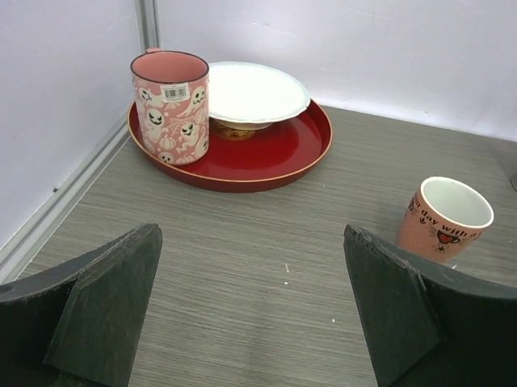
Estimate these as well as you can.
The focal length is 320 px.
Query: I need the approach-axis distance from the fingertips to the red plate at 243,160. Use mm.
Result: 235 millimeters ahead.
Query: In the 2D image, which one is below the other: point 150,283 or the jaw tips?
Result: Point 150,283 appears below the jaw tips in the 2D image.
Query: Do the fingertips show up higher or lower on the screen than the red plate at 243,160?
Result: In the image, the fingertips appear lower than the red plate at 243,160.
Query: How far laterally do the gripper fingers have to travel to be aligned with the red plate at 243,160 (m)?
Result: Looks like 0.016 meters left.
